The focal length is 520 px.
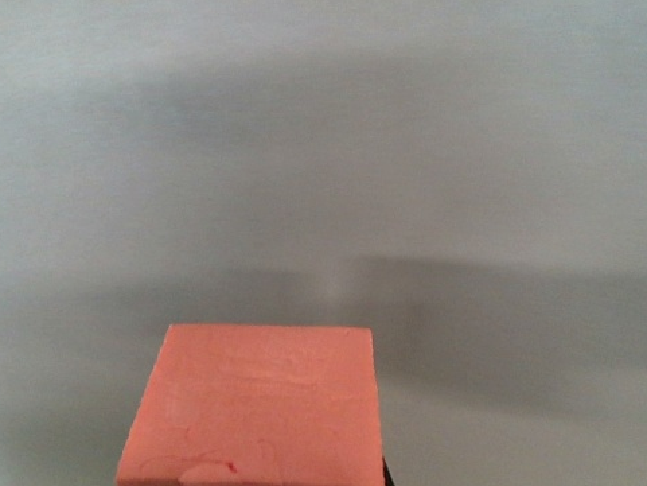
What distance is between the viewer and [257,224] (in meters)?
0.221

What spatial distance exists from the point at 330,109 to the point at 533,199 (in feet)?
0.266

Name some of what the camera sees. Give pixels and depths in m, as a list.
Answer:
- orange block (254, 454): 0.114 m

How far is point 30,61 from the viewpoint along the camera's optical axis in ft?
0.714

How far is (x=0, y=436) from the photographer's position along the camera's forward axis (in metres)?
0.311

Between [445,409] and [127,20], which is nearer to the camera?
[127,20]

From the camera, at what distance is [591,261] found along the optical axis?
0.639 ft

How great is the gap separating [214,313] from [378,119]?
0.378 ft

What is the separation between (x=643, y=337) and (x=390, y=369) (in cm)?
9.8

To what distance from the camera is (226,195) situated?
0.220 meters

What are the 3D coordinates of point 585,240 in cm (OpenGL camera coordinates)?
(9.5, 0.1, -19.3)

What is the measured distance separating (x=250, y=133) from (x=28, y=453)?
10.08 inches

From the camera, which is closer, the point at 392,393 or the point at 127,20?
the point at 127,20

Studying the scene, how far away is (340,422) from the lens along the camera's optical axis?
0.123m

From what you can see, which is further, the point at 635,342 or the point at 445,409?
the point at 445,409

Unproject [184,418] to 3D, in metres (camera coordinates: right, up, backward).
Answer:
(-0.033, -0.042, -0.122)

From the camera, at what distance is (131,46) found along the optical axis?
20.6cm

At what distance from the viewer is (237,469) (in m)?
0.111
